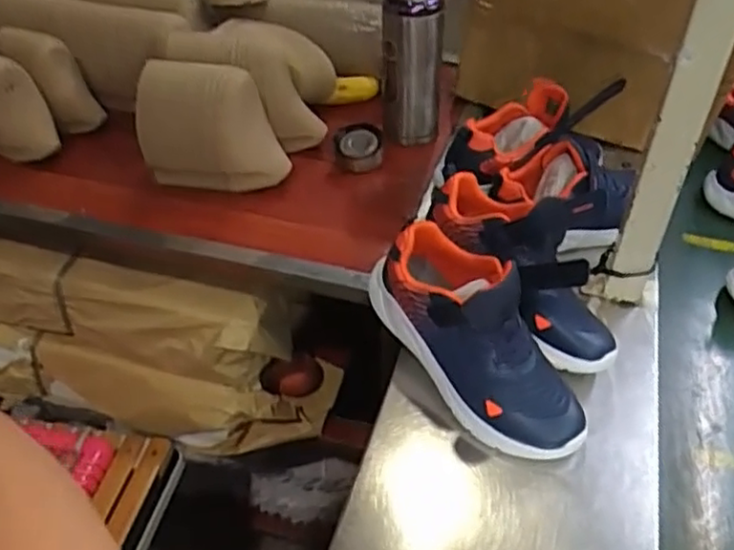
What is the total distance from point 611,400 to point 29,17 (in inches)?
38.25

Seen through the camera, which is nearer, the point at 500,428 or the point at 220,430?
the point at 500,428

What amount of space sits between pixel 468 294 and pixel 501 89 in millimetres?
521

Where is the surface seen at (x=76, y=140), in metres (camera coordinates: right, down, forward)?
(-0.406, -0.189, 0.997)

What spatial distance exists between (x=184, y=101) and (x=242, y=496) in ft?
2.523

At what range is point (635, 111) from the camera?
103.3 cm

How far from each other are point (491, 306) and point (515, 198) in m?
0.216

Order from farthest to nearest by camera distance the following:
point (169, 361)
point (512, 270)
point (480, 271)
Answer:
1. point (169, 361)
2. point (480, 271)
3. point (512, 270)

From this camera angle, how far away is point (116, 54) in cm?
97.7

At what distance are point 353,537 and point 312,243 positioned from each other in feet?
1.210

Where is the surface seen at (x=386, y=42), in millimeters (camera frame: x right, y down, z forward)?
(27, -303, 888)

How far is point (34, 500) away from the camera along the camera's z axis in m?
0.327

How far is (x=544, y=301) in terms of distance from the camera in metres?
0.669

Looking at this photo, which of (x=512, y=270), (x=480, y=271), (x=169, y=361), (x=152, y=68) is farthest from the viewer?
(x=169, y=361)

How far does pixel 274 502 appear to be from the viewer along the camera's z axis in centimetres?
125.5

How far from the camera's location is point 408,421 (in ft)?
2.124

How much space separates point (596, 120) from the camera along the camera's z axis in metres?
1.036

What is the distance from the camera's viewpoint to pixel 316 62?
100.8cm

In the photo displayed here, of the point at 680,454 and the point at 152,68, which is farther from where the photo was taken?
the point at 152,68

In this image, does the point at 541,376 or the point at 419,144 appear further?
the point at 419,144

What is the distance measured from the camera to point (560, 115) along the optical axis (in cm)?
83.4

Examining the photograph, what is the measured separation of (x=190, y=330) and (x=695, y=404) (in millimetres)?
597

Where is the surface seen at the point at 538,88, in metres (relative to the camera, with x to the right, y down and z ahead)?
(0.212, -0.231, 0.825)
